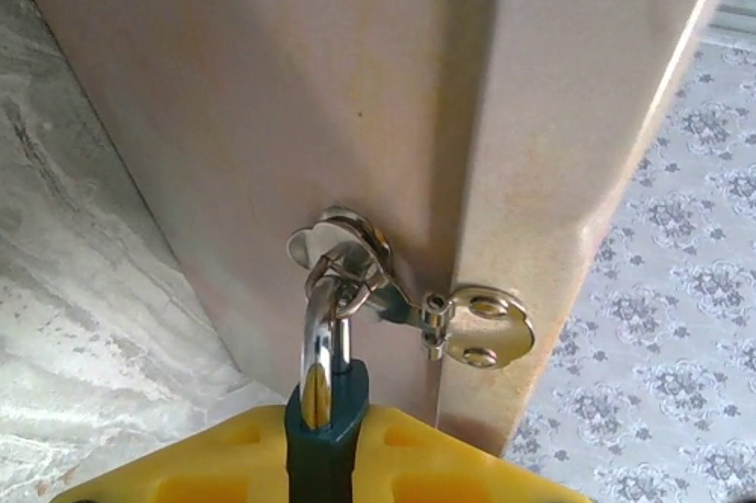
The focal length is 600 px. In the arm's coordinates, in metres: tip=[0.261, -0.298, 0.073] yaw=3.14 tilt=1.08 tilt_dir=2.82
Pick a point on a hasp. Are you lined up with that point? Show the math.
Hasp: pixel (353, 253)
Where the gripper would land, going straight down: (52, 302)
Error right in the picture ≈ 0.014 m
Error up in the picture ≈ 0.029 m
Picture right, in the arm's axes = (cos(yaw), sin(yaw)) = (cos(3.14), sin(3.14)) = (-1.000, 0.002)
Picture up, in the arm's axes = (-sin(yaw), cos(yaw)) = (-0.002, -1.000)
Move = error right × picture right + error up × picture up = 0.014 × (-1.000, 0.002) + 0.029 × (-0.002, -1.000) = (-0.014, -0.029) m
Goal = tip + move = (0.261, -0.298) + (-0.014, -0.029) = (0.247, -0.327) m
Distance to move = √((-0.014)² + (-0.029)²) = 0.032 m
Lined up (within 0.02 m)? 0.032 ≥ 0.02, so no
